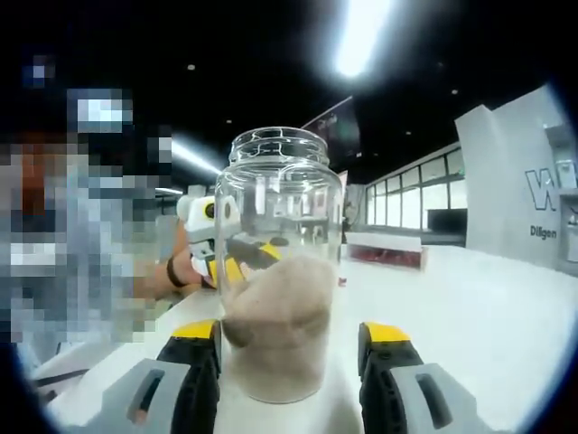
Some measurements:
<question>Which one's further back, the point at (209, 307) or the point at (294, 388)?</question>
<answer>the point at (209, 307)</answer>
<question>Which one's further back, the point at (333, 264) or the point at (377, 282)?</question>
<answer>the point at (377, 282)</answer>
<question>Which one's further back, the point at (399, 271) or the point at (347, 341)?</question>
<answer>the point at (399, 271)</answer>
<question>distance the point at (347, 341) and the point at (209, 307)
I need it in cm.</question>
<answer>roughly 18.2cm</answer>
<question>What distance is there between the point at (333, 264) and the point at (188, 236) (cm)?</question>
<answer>roughly 23.1cm</answer>
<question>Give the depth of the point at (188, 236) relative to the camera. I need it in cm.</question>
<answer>roughly 25.3cm</answer>
